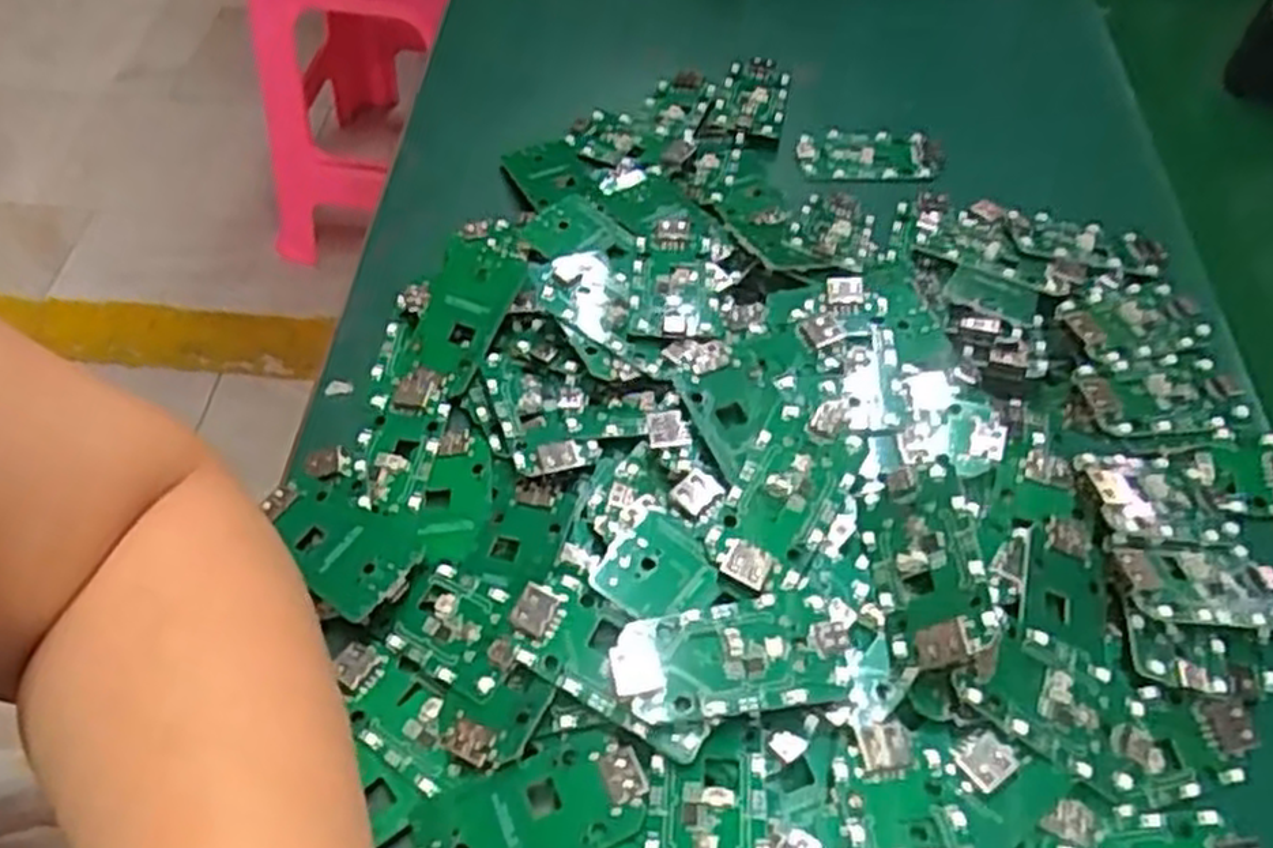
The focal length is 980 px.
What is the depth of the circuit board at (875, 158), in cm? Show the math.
Opposite edges: (794, 155), (938, 155)
Actual span ≈ 6.5 cm
Span in the image = 938 − 794 = 144 px
Distance = focal length × actual span / span in the image = 980 × 6.5 / 144 = 44.2 cm
